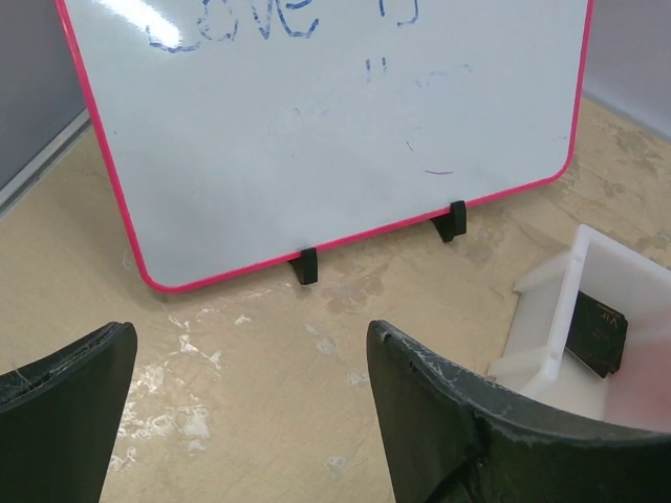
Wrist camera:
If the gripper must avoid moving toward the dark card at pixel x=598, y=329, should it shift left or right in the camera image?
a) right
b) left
b) left
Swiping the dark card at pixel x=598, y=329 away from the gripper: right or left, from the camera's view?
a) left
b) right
b) right
